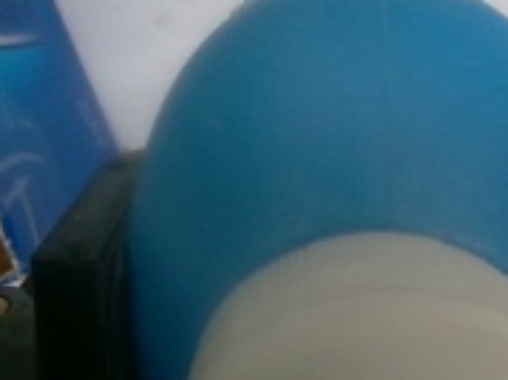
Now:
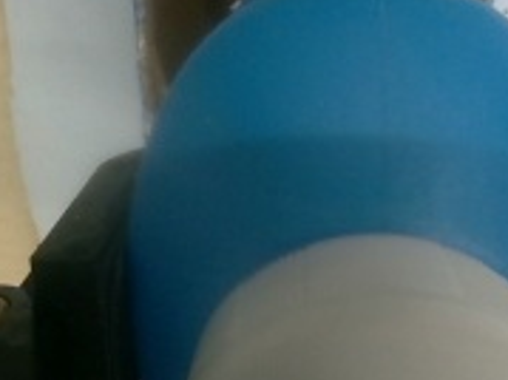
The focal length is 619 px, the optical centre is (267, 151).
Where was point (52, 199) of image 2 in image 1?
out of view
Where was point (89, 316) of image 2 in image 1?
on the gripper
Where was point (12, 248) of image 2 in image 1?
out of view
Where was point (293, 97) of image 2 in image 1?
moved
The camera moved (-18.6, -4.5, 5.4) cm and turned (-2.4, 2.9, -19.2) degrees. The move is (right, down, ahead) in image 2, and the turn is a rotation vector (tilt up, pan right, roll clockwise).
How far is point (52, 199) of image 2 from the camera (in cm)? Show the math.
Match in image 1: out of view, so can't triangulate
Estimated depth: about 39.1 cm
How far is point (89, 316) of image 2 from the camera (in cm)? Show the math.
Match in image 1: it moves with the camera, so can't triangulate
Estimated depth: about 7.3 cm
